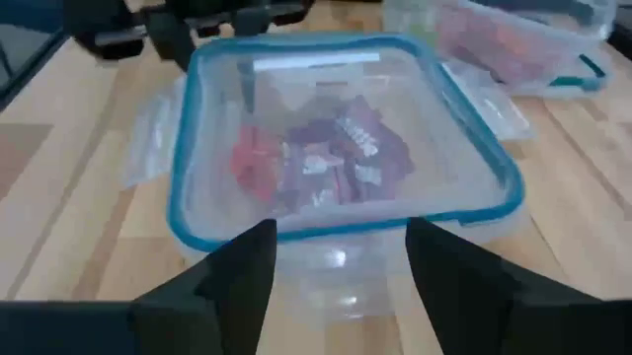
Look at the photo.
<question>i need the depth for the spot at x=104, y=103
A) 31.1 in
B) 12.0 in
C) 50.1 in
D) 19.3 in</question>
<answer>B</answer>
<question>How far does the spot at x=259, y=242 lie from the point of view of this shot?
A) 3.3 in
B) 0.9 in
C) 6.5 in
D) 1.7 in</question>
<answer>A</answer>
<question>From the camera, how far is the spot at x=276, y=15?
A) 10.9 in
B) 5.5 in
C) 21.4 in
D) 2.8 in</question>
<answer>A</answer>
